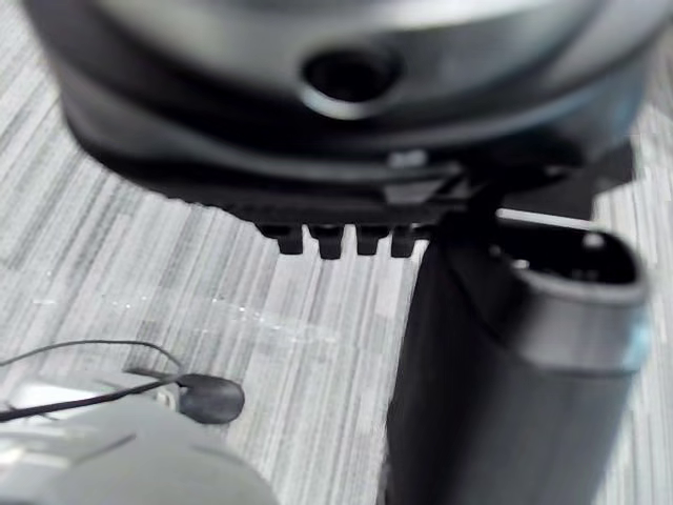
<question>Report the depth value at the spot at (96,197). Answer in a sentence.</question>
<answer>The depth is 0.539 m.</answer>
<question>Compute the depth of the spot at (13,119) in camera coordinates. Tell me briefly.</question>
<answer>Close to 0.514 m.</answer>
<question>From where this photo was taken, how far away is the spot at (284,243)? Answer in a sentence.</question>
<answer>It's roughly 0.102 m from the lens.</answer>
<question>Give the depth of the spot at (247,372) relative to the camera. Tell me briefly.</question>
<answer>Looks like 0.573 m.</answer>
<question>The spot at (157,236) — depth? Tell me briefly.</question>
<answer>Looks like 0.560 m.</answer>
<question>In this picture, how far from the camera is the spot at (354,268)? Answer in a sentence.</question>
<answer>It's 0.681 m away.</answer>
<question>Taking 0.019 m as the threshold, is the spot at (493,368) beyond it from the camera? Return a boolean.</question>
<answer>true</answer>
